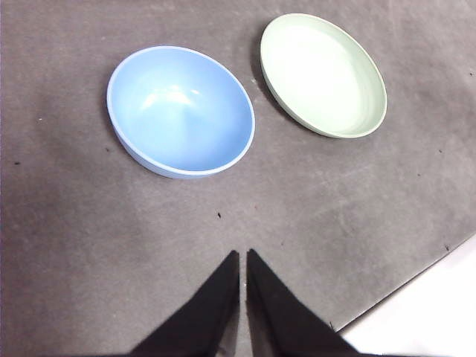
Projected onto the approach axis, the distance from the fingertips to the bowl at <180, 111> comes to 10.1 in.
For the TCP to aim directly at the bowl at <180, 111>, the required in-plane correction is 2.7 in to the left and 0.5 in up.
In this image, the plate at <323, 74> sits on the gripper's right.
The axial distance from the jaws to the plate at <323, 74> is 16.0 in.
To face the plate at <323, 74> head-on, the arm should shift in its camera frame up.
